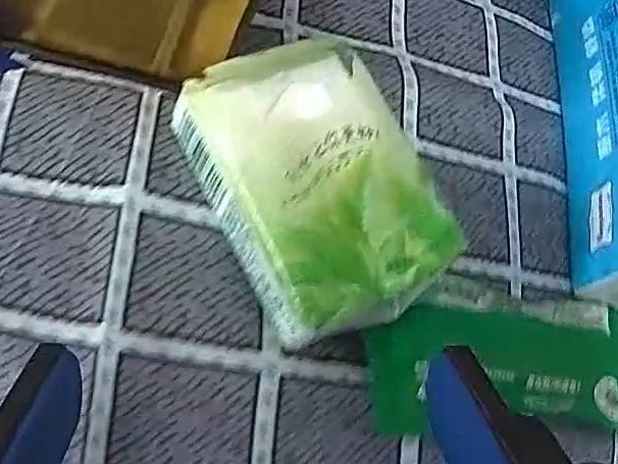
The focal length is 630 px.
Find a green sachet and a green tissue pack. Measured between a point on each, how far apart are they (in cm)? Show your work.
Green sachet: pixel (556, 358), depth: about 18.1 cm
Green tissue pack: pixel (317, 188), depth: about 15.7 cm
Offset across the image: about 9.8 cm
Depth offset = 18.1 - 15.7 = 2.4 cm
Straight-line distance = sqrt(offset across the image^2 + depth offset^2) = sqrt(9.8^2 + 2.4^2) = 10.1 cm
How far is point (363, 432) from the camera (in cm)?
16.3
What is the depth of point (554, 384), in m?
0.18
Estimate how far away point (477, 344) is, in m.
0.17
